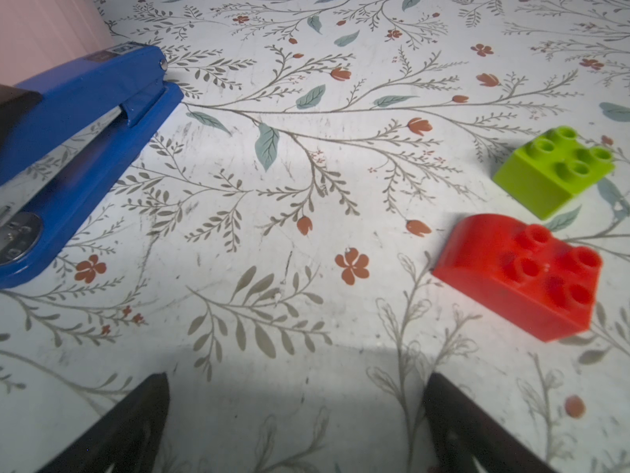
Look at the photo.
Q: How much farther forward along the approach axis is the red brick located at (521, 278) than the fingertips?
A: Around 18mm to go.
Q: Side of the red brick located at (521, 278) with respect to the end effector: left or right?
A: Right.
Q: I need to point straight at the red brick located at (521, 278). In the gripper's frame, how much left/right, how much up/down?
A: It's 84mm to the right and 31mm up.
